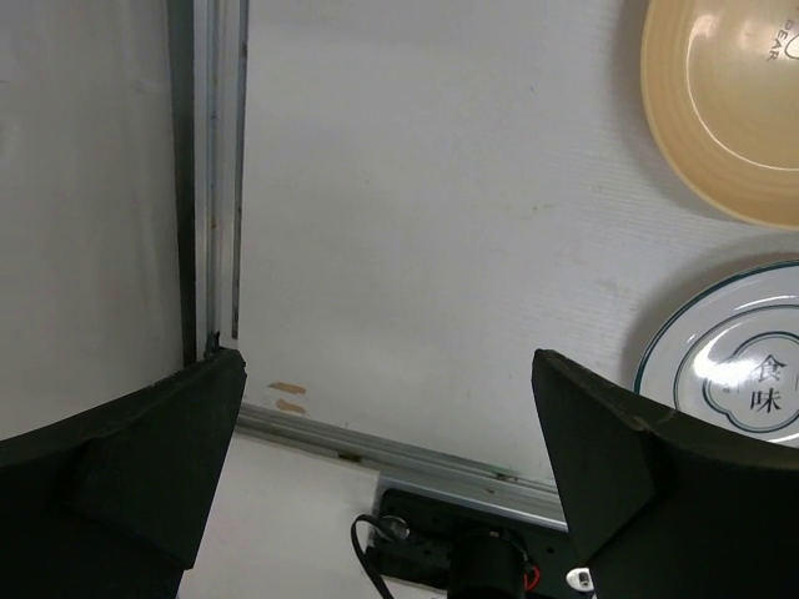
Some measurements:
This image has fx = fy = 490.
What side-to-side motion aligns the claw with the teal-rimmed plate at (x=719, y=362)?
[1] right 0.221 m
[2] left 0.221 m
1
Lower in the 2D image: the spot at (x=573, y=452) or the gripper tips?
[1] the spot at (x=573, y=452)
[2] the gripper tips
1
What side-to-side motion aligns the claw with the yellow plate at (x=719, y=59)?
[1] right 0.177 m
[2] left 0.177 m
1
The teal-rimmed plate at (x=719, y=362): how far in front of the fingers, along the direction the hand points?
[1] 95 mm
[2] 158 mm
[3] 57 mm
1
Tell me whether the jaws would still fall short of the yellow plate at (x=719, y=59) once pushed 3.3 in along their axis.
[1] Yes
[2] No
1
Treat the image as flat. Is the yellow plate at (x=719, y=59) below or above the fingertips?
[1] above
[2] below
1
